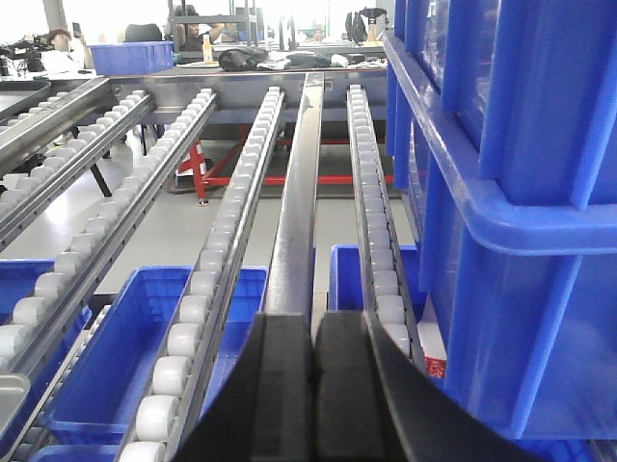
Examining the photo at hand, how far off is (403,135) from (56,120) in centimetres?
63.1

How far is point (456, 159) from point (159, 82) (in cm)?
91.6

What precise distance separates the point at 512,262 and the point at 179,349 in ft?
0.844

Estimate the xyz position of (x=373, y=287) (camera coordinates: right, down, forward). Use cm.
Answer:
(6.6, 7.2, 46.8)

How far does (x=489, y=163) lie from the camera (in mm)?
227

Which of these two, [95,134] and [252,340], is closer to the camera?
[252,340]

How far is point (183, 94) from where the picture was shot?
1034mm

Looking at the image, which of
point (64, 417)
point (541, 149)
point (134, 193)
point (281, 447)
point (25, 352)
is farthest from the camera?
point (64, 417)

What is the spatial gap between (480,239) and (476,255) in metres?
0.051

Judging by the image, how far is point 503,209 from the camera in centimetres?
20.8

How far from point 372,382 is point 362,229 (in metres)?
0.476

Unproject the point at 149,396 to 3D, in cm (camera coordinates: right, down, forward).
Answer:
(-11.2, 13.1, 34.4)

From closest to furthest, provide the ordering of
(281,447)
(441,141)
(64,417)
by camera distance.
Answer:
1. (281,447)
2. (441,141)
3. (64,417)

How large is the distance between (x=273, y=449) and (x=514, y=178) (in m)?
0.182

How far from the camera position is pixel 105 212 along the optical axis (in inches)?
23.19

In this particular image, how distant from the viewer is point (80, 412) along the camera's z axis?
0.880 metres

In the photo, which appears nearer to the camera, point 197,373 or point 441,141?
point 441,141

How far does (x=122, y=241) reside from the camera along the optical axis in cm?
58.4

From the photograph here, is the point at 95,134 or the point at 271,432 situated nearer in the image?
the point at 271,432

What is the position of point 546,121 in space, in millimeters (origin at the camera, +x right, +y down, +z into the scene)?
(102, -40, 205)

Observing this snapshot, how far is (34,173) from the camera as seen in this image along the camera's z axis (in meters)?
0.702

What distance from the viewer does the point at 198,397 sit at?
0.388 m

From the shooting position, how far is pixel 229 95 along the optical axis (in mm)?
1035
